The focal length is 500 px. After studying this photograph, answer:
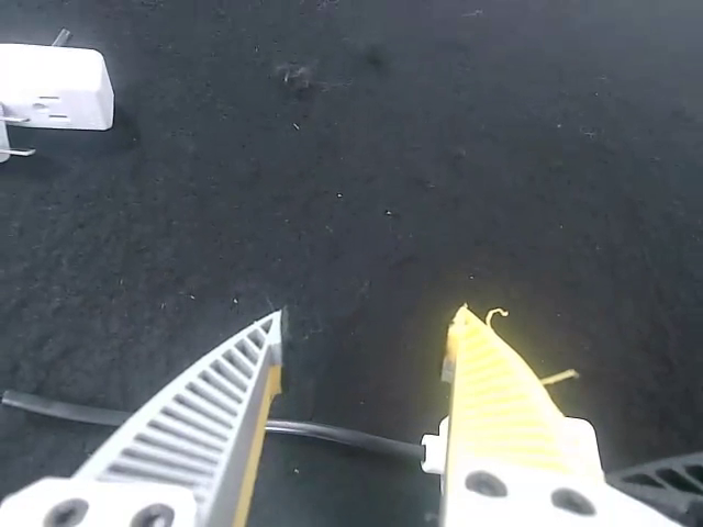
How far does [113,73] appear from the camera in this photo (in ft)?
0.788

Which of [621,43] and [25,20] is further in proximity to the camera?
[621,43]

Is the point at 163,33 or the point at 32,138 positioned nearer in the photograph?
the point at 32,138

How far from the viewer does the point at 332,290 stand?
196 mm

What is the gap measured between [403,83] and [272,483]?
8.16 inches

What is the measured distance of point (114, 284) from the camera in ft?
0.600

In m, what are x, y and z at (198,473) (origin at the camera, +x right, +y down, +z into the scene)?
(-0.022, 0.034, 0.079)

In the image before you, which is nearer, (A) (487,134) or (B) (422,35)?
(A) (487,134)

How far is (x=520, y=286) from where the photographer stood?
212 mm

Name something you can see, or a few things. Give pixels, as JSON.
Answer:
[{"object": "black cable", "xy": [330, 437]}]

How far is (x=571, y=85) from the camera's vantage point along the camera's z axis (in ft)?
0.961

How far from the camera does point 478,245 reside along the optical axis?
0.220 m

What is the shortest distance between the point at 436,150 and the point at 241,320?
13.0 cm

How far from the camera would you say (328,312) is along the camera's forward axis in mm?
191

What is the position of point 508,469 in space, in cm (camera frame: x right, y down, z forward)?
(2.4, 3.1, 7.3)

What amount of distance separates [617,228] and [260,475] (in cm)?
19.4

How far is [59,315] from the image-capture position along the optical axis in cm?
17.4

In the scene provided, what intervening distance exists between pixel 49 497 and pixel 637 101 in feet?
1.102
